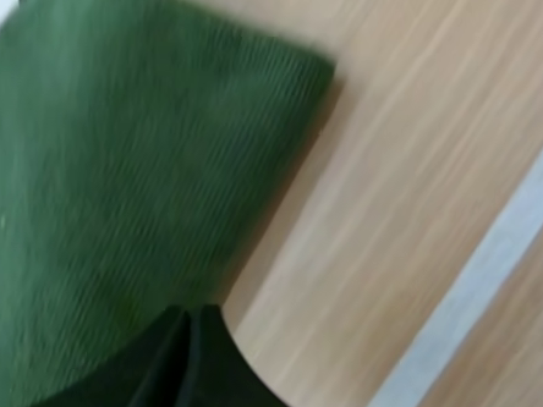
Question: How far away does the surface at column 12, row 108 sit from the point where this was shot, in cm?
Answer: Approximately 19.7 cm

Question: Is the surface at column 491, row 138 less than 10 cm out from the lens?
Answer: No

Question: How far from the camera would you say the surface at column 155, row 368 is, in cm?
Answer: Approximately 8.0 cm

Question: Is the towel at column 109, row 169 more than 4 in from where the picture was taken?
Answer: Yes

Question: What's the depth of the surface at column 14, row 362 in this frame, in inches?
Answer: Approximately 7.0 in

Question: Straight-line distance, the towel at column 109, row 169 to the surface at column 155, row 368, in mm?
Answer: Approximately 112 mm

